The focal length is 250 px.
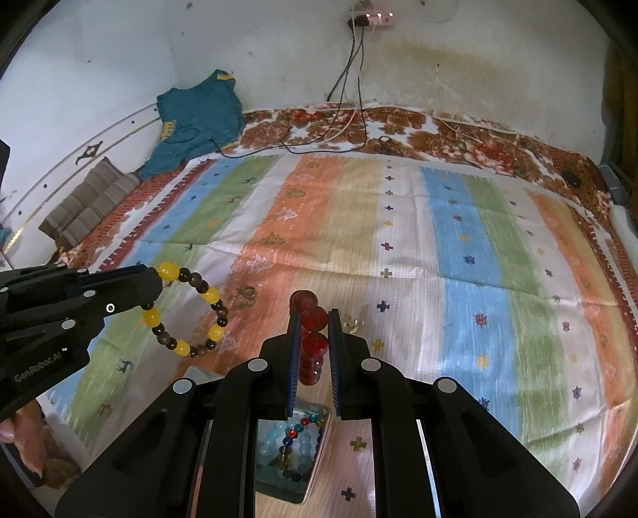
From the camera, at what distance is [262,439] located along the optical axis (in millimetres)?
196

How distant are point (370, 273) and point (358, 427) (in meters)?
0.207

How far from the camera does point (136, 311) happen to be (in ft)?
1.023

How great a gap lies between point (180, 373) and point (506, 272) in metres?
0.497

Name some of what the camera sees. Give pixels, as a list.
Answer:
- yellow-and-black bracelet (188, 311)

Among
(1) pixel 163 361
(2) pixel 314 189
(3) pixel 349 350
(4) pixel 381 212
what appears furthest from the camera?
(2) pixel 314 189

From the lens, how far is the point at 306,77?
789 mm

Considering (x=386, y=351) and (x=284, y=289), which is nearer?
(x=386, y=351)

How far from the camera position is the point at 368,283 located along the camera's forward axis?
0.329m

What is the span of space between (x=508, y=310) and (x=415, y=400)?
0.318 meters

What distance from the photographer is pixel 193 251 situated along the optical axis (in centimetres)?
39.7

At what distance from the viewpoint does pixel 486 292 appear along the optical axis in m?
0.294

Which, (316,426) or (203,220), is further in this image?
(203,220)

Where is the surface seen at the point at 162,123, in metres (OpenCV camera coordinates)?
(-0.738, -0.646, 0.849)

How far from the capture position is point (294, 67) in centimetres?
76.3

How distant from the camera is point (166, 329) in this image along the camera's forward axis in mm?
287

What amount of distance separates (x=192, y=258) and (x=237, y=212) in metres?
0.140

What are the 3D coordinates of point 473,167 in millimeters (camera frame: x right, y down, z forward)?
(454, -273, 574)
